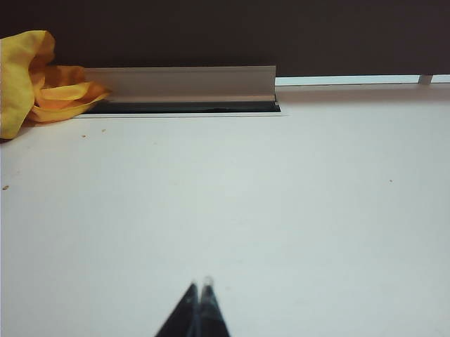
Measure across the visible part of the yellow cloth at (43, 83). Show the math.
Physical span ≈ 15.2 cm
Edges: (25, 31), (56, 121)
Apparent span = √((56 − 25)² + (121 − 31)²) = 95 px
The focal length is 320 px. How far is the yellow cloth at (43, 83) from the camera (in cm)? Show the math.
Depth = focal length × physical span ÷ apparent span = 320 × 15.2 ÷ 95 = 51.2 cm
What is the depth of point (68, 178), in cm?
40.0
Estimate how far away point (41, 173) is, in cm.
41.3
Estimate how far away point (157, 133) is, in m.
0.50
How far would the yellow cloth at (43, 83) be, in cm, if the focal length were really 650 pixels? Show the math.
Depth = focal length × physical span ÷ apparent span = 650 × 15.2 ÷ 95 = 104.0 cm
